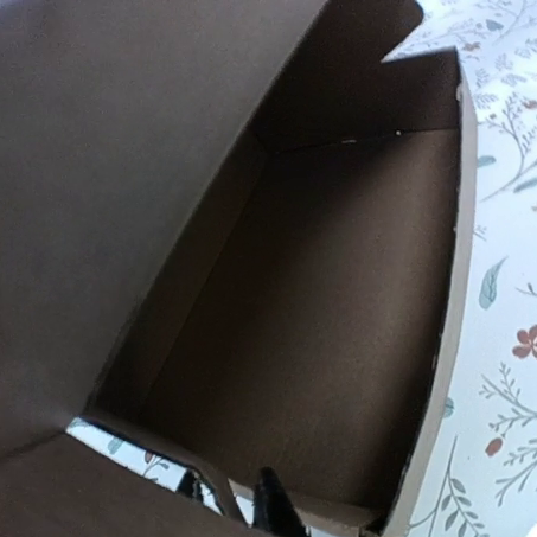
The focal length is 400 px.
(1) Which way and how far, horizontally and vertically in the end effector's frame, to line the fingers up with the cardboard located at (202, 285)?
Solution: left: 2.0 cm, down: 4.0 cm
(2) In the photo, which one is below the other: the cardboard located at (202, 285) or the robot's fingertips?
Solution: the robot's fingertips
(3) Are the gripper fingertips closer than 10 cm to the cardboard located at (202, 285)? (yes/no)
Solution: no
